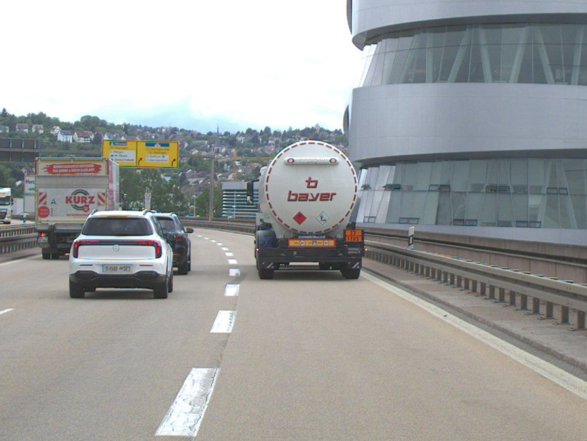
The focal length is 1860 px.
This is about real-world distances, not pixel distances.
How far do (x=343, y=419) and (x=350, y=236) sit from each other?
2985 cm

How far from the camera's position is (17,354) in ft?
65.7

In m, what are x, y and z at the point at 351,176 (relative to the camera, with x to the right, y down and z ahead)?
(1.37, -1.04, 44.18)

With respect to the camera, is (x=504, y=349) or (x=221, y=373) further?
(x=504, y=349)

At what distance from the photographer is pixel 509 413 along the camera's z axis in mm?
14735

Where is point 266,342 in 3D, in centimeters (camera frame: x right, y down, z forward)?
(-33, 147, 2252)

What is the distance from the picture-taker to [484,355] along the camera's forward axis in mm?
20741

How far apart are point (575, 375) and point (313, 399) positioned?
11.7 ft

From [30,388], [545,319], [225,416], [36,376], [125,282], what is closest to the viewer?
[225,416]

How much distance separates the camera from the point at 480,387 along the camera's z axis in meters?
16.9

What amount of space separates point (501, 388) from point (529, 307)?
12899 mm

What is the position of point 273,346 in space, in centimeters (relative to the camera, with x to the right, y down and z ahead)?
(-24, 148, 2196)

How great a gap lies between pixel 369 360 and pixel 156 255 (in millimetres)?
14290

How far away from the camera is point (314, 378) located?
700 inches

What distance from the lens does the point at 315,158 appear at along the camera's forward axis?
145ft

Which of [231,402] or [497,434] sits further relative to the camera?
[231,402]

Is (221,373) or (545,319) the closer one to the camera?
(221,373)

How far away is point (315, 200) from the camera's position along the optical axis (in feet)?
145

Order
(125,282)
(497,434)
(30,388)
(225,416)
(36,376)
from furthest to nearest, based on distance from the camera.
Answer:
(125,282) > (36,376) > (30,388) > (225,416) > (497,434)

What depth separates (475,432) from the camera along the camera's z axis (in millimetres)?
13381

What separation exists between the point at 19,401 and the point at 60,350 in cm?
547

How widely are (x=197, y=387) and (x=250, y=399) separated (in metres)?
1.21

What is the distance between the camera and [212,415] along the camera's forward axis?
1443 centimetres
